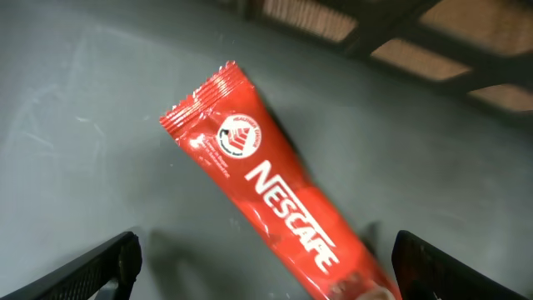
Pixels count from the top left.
Q1. How distant is the red Nescafe stick seen at (221, 126) from the gripper fingertips? In m, please.
A1. 0.04 meters

